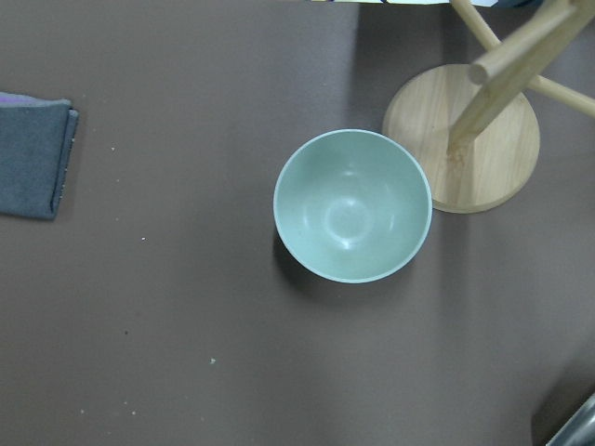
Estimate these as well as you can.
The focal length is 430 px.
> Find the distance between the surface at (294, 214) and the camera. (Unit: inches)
16 inches
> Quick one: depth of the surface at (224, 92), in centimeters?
46 centimeters
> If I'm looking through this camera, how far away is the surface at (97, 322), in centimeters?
42 centimeters
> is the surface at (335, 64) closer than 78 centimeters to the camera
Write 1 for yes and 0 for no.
1
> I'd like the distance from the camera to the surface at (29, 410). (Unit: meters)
0.41 meters
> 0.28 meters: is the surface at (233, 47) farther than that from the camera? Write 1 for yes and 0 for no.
1
